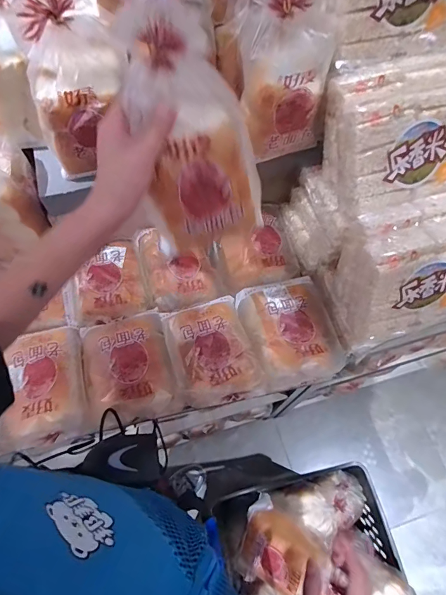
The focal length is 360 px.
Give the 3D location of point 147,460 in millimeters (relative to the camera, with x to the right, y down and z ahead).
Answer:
(-103, 223, 497)

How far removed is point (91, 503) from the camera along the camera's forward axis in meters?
0.289

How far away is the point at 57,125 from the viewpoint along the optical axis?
0.535 metres

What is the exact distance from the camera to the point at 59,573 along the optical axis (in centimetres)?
21.1

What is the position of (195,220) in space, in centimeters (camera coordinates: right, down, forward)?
(-3.5, -9.8, 46.2)

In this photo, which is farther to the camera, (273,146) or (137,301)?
(137,301)

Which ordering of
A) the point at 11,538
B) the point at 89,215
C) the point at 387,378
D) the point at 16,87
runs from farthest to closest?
the point at 387,378
the point at 16,87
the point at 89,215
the point at 11,538

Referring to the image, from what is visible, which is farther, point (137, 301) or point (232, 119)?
point (137, 301)

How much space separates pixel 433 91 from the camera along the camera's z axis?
0.552m

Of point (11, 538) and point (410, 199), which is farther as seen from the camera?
point (410, 199)

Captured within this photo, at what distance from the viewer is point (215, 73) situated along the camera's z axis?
1.251ft

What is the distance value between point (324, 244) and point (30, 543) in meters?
0.640

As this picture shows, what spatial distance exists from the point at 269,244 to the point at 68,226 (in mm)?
458

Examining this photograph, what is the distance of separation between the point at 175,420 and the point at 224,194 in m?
0.747

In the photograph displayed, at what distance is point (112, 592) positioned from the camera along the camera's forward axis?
23.0 centimetres

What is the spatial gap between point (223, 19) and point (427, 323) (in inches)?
24.48

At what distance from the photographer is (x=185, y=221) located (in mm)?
462

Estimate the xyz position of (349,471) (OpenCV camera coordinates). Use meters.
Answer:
(0.358, 0.492, 1.026)

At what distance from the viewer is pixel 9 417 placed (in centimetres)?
58.0

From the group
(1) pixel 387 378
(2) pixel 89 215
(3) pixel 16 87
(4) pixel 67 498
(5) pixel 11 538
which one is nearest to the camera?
(5) pixel 11 538

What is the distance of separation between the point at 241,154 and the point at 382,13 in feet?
1.140

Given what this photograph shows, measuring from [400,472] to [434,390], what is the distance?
364 millimetres

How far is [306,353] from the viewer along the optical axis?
644mm
